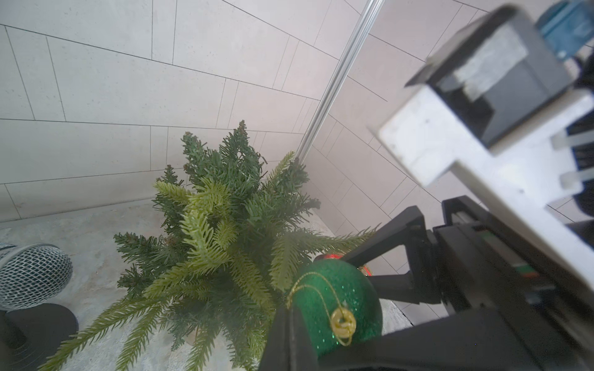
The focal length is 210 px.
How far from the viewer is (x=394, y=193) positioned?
0.67m

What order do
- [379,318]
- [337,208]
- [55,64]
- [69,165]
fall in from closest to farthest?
[379,318] → [55,64] → [69,165] → [337,208]

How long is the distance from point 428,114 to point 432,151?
0.01 m

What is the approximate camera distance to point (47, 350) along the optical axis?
300mm

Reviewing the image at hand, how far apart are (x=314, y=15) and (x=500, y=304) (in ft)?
2.13

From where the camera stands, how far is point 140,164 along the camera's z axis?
1.676 ft

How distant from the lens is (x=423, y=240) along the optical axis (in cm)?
14.6

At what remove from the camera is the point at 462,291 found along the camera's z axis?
3.83 inches

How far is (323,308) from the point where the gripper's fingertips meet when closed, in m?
0.03

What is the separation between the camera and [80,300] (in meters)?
0.36

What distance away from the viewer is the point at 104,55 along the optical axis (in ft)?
1.15

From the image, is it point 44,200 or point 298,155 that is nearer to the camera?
point 44,200

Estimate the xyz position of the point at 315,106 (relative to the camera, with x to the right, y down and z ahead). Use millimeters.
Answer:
(95, -296, 761)

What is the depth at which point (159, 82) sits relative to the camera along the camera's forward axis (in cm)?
42.4

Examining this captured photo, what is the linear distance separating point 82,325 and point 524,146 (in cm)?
54.5

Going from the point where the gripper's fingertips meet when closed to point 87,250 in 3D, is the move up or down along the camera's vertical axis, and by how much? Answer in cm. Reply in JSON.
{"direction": "down", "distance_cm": 5.8}

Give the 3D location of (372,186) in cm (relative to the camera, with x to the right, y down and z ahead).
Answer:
(28.8, -2.2, 71.9)

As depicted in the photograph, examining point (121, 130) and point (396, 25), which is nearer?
point (121, 130)

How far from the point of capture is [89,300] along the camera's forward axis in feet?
1.21

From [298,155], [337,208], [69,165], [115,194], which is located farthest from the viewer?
[298,155]

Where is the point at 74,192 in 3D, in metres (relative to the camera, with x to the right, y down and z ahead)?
(-0.477, -0.003, 0.459)

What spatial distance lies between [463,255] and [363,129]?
675mm

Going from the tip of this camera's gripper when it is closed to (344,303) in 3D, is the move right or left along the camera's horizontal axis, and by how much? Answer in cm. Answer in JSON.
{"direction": "right", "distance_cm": 2.9}

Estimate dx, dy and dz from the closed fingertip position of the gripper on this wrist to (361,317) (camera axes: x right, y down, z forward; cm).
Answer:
(3.8, 1.2, 1.6)

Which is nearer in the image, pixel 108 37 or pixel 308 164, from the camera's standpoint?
pixel 108 37

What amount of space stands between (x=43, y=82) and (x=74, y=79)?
37 mm

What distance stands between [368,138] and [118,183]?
727 millimetres
